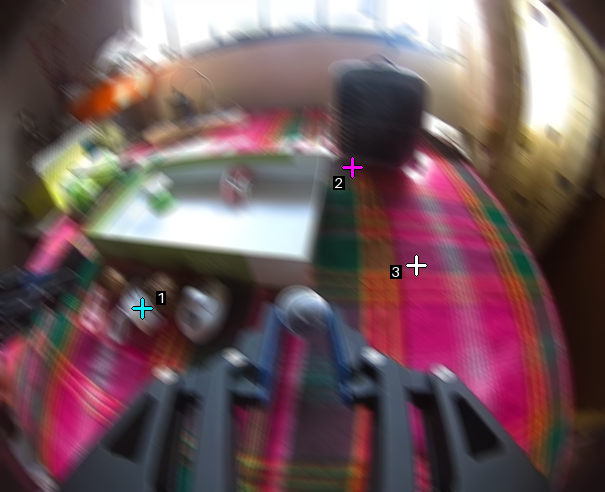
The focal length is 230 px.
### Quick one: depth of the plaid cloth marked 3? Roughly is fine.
171 millimetres

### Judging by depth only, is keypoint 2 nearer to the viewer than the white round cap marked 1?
No

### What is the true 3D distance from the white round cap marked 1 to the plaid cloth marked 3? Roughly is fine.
208 millimetres

